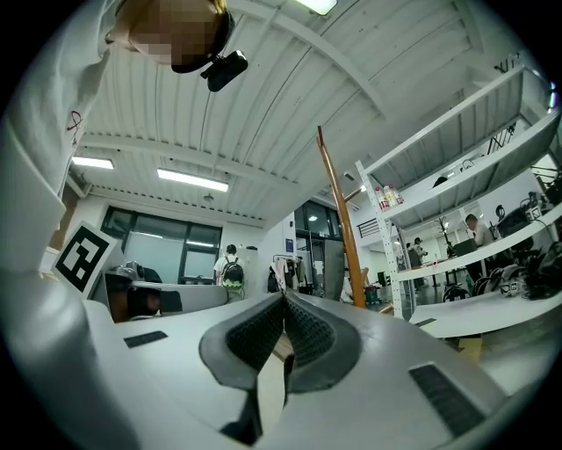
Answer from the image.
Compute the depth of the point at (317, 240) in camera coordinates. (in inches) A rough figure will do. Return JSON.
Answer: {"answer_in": 229}
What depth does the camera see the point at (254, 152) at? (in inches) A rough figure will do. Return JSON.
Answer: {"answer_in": 76}
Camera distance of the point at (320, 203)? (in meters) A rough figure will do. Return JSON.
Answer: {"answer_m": 6.67}
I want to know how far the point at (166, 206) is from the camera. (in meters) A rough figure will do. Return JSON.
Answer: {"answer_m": 2.91}
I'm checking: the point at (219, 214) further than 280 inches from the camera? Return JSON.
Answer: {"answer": false}
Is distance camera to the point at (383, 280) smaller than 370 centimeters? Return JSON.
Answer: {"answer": false}
